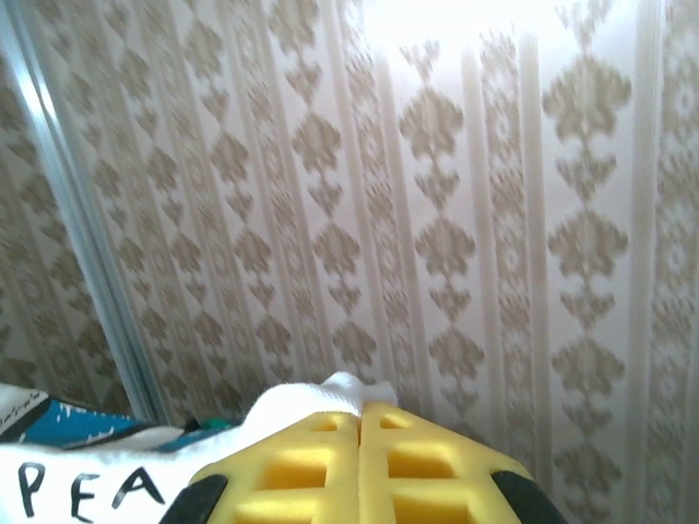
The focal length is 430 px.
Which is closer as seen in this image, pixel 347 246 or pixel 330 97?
pixel 330 97

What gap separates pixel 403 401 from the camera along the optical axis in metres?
0.579

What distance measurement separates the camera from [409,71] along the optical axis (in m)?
0.430

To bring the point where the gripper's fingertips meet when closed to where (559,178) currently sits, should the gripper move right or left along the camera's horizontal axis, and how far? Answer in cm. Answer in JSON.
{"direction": "right", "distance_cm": 19.5}

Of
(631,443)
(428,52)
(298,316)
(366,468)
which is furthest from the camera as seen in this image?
(298,316)

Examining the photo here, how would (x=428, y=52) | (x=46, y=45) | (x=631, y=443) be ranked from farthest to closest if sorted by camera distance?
(x=46, y=45) → (x=631, y=443) → (x=428, y=52)

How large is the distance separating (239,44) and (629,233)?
1.546 ft

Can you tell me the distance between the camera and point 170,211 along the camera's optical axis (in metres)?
0.666

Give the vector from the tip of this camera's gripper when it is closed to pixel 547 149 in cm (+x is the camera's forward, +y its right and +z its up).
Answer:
(30.3, 18.1, 14.1)

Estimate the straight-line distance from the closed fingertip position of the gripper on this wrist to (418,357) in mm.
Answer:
466

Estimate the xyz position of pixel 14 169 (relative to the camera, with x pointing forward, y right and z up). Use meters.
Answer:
(0.675, -0.542, 0.147)

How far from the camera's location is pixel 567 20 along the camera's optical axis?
14.05 inches

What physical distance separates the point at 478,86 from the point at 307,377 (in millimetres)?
462

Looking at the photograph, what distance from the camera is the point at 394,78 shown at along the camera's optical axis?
439mm

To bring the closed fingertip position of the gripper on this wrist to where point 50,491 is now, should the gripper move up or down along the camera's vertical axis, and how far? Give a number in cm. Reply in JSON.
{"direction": "down", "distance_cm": 8.4}

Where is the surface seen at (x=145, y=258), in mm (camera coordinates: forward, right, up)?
(737, -360, 6)

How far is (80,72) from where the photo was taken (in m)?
0.650

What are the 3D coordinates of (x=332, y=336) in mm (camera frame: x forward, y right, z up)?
(599, -28, -105)

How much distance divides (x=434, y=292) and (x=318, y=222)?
169 millimetres

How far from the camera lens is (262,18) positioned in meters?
0.483

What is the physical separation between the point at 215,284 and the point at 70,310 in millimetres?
297

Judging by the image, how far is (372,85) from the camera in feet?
1.485

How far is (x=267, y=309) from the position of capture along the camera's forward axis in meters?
0.642

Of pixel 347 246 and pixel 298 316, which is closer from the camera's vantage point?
pixel 347 246

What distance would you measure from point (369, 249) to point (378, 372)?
177 mm

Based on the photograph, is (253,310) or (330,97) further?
(253,310)

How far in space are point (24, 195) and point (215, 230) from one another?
0.341 metres
